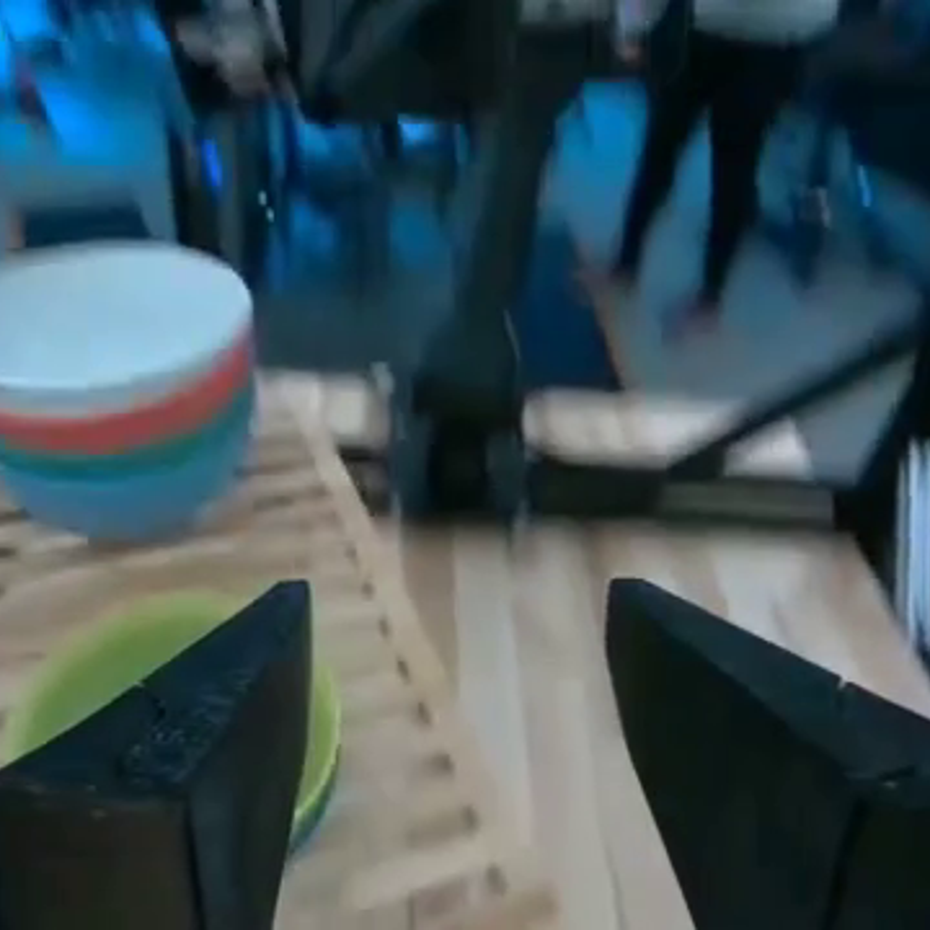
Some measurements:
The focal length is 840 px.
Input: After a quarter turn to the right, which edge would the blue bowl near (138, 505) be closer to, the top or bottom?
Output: top
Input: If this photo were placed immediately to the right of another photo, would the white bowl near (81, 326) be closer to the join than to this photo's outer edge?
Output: yes
